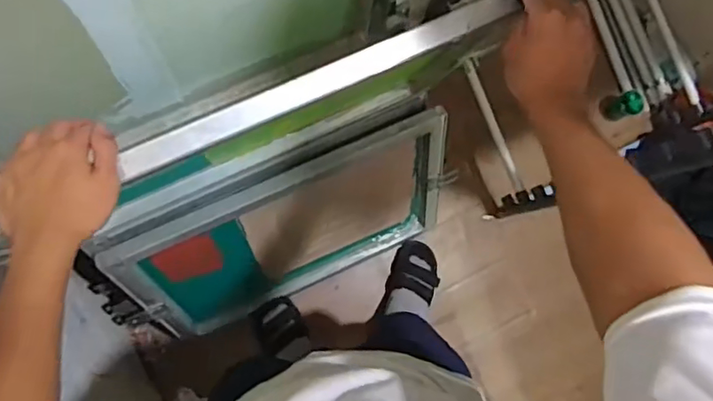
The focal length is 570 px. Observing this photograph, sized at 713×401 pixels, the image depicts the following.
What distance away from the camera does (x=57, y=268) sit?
47.1 centimetres

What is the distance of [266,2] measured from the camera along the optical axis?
81.9 centimetres

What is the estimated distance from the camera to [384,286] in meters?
1.45

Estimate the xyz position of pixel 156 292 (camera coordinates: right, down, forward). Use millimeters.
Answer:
(-395, 181, 1134)

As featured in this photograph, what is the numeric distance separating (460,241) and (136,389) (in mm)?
855

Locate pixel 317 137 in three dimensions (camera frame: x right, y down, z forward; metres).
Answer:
(-0.069, -0.111, 1.022)

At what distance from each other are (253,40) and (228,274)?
562mm

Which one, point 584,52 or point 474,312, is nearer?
point 584,52

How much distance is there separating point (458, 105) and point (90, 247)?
36.51 inches

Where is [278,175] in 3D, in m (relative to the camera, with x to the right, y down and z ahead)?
(-0.141, -0.046, 1.040)

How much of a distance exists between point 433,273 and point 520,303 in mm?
232

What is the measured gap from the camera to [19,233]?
47.4cm

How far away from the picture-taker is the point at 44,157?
0.49m

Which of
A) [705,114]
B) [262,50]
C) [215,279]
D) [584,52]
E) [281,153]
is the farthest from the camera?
[705,114]

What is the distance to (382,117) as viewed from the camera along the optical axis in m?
1.08

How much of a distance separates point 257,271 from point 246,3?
0.67 m

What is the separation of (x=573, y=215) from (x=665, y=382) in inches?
6.87

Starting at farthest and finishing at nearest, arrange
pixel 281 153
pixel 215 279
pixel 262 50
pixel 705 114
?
pixel 705 114, pixel 215 279, pixel 281 153, pixel 262 50

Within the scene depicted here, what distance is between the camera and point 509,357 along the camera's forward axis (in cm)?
145.4

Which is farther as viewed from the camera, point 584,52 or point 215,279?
point 215,279

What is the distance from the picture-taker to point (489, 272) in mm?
1489

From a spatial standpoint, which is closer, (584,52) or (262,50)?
(584,52)

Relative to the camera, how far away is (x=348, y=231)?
129.8cm
